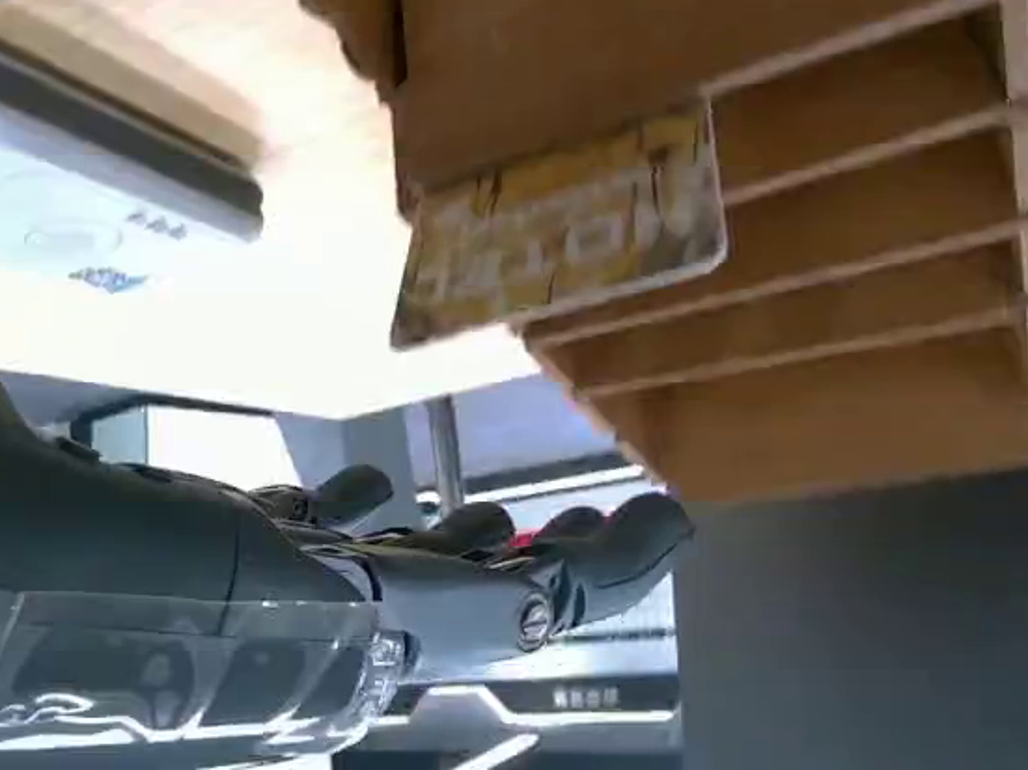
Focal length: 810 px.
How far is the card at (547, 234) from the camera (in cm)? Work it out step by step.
Real span ≈ 5.4 cm
Opposite edges: (404, 278), (718, 183)
Apparent span = √((718 − 404)² + (278 − 183)²) = 328 px
Distance = focal length × real span ÷ apparent span = 810 × 5.4 ÷ 328 = 13.3 cm
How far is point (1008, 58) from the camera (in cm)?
12.7
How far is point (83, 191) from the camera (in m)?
0.243
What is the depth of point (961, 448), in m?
0.212
